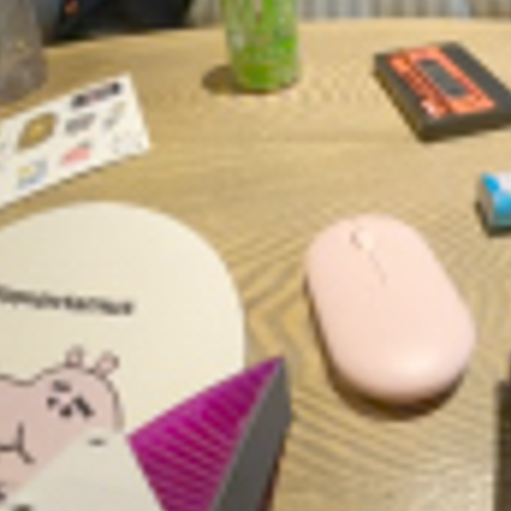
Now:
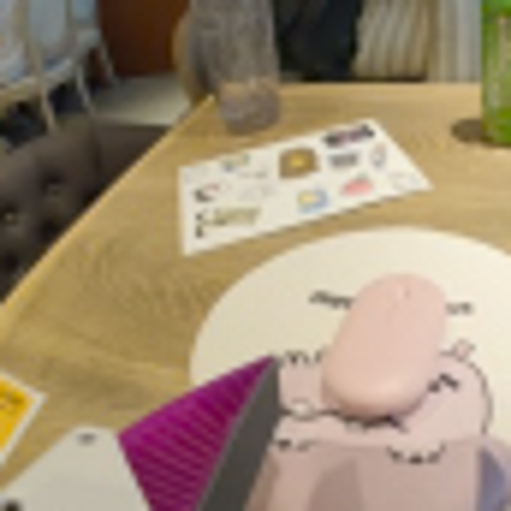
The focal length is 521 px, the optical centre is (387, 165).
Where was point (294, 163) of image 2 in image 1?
[34, 131]
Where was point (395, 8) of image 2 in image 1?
out of view
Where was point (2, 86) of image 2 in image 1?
out of view
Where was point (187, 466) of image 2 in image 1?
on the gripper
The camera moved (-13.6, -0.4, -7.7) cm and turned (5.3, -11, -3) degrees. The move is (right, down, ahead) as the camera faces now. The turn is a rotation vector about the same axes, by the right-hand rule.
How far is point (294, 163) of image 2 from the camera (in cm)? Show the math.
Same point in image 1: (34, 131)
Lens distortion: too large to triangulate
Depth ≈ 49.9 cm
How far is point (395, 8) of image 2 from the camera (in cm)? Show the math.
Same point in image 1: out of view, so can't triangulate
Depth ≈ 136.3 cm
